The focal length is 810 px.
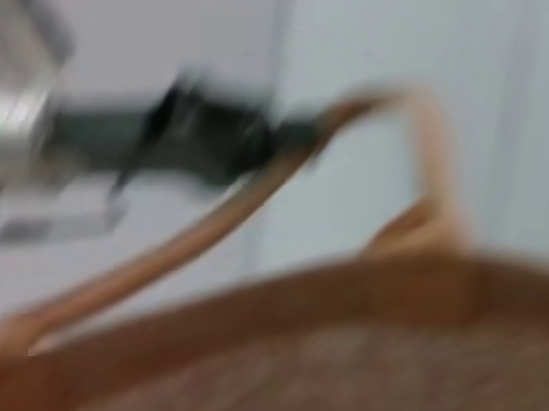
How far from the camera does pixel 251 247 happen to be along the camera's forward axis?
92.9 centimetres

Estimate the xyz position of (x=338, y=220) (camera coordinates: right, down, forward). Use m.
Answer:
(0.069, 0.016, 0.883)

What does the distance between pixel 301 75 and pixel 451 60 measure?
0.157 m

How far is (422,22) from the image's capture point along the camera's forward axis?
817 mm

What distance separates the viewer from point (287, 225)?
94.2cm

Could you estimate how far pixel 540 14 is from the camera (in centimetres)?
79.4

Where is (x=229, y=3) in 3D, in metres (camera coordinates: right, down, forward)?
(-0.047, -0.210, 0.835)

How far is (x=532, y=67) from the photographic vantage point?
80.0 cm

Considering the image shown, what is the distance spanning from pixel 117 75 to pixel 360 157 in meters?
0.267

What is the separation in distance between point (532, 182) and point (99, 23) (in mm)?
451

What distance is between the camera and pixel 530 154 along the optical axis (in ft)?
2.620

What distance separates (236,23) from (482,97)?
0.270 meters

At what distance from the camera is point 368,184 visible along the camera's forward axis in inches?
33.55

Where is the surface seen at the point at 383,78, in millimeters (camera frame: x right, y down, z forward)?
(111, -130, 819)

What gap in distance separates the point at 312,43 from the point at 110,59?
0.660 feet

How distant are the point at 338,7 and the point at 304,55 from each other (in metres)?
0.059

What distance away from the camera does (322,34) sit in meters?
0.809

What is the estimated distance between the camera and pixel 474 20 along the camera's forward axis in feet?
2.720
